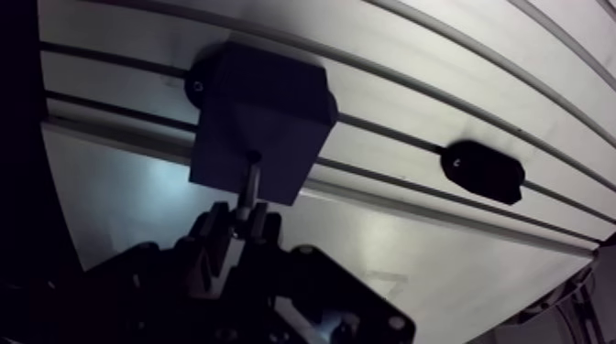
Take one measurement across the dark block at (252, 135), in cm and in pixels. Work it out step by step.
True span ~ 9.7 cm
Endpoints: (238, 192), (273, 54)
Apparent span = sqrt((273 - 238)**2 + (192 - 54)**2) = 142 px
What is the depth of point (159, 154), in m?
0.291
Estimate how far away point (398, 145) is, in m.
0.297
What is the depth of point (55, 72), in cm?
23.4
